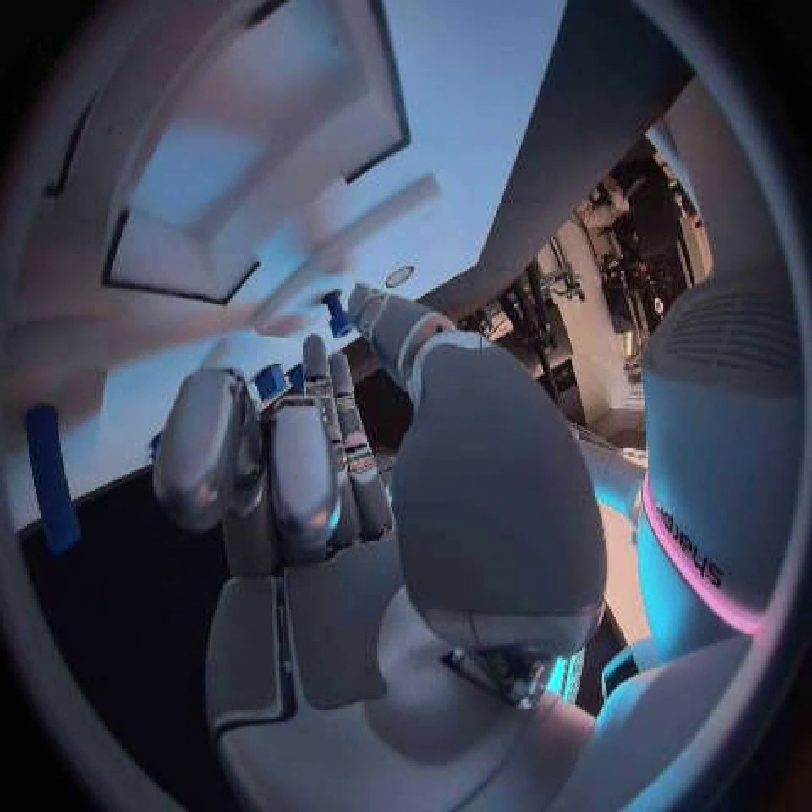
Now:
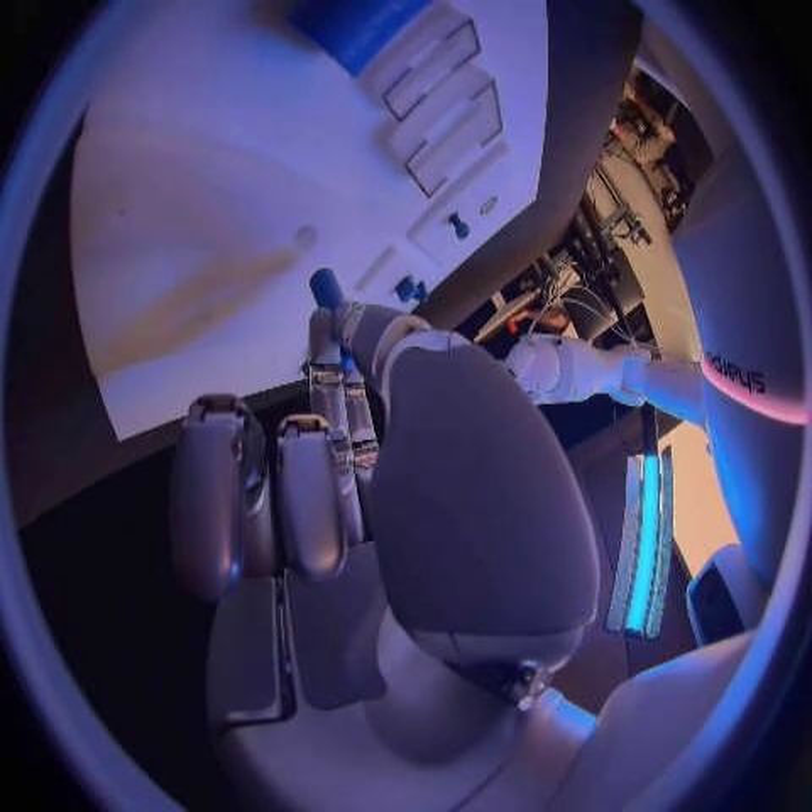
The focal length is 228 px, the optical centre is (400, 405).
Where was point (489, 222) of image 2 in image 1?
[402, 291]
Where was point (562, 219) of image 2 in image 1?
[505, 280]
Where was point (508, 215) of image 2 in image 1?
[434, 282]
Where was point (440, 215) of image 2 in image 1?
[303, 298]
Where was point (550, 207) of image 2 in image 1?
[493, 271]
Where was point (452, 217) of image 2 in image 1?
[327, 297]
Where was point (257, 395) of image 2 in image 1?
[110, 479]
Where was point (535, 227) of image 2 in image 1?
[470, 290]
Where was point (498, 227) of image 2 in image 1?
[418, 295]
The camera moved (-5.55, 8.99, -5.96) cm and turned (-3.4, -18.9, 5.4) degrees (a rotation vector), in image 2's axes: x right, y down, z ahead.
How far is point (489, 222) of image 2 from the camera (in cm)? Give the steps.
Match in image 1: (402, 291)
Lens distortion: too large to triangulate
Estimated depth ≈ 24.2 cm
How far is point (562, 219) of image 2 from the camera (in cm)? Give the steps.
Match in image 1: (505, 280)
Lens distortion: too large to triangulate
Estimated depth ≈ 38.1 cm
